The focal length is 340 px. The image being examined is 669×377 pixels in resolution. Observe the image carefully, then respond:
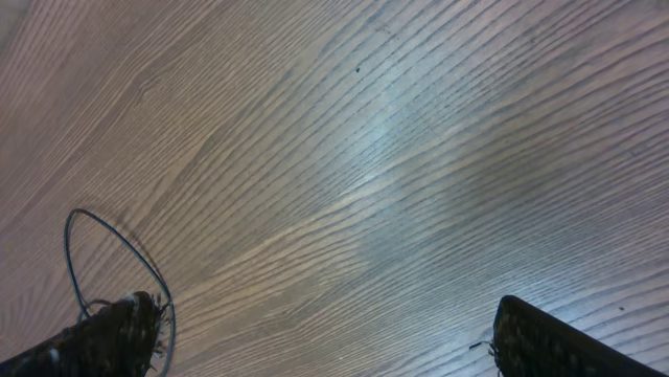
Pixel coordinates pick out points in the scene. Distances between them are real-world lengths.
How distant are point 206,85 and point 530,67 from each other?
0.284 metres

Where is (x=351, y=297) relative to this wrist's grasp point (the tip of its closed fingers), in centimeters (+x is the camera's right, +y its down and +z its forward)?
(2.0, 7.2, 23.1)

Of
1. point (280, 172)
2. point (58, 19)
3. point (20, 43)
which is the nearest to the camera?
point (280, 172)

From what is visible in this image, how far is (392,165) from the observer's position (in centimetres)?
29.1

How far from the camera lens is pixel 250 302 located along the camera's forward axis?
36.5 cm

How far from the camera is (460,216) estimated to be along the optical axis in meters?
0.281

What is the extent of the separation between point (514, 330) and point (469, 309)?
0.231m

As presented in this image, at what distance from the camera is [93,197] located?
0.412 meters

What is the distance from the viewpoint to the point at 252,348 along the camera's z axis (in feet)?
1.234

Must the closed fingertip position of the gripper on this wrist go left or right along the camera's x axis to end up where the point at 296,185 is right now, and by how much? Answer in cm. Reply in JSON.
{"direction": "left", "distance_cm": 3.3}

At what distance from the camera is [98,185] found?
1.330 feet

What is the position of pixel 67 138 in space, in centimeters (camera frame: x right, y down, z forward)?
(-32.1, -5.9, 40.8)

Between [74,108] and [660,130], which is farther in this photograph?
[74,108]

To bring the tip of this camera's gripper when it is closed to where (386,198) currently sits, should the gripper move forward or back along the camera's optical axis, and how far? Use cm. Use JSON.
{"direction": "forward", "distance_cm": 20.3}

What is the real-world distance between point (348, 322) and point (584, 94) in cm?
27.3

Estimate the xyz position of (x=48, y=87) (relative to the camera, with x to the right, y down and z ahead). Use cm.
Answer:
(-33.9, -11.9, 40.2)

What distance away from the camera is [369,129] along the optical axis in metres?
0.291

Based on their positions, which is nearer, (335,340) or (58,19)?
(335,340)

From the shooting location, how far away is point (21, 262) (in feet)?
1.578

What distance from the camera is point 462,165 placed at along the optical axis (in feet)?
0.896

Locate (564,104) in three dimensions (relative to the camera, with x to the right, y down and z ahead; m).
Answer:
(0.169, -0.060, 0.244)

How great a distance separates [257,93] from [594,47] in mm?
266

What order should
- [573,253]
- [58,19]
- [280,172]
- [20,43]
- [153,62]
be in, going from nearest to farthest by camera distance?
[573,253] → [280,172] → [153,62] → [58,19] → [20,43]

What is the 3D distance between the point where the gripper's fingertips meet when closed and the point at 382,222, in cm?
21.3

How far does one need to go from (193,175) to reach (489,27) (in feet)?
0.996

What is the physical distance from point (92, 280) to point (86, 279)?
1.2 centimetres
